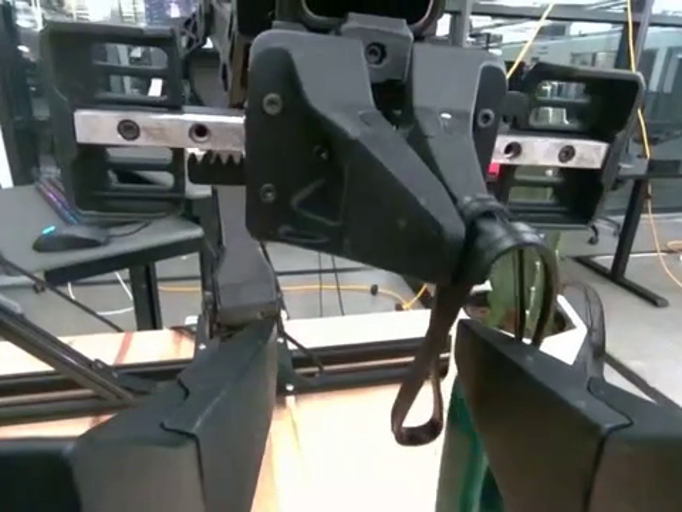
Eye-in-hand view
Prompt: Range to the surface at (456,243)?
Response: About 84 millimeters.

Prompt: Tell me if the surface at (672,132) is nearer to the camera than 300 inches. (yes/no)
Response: Yes.

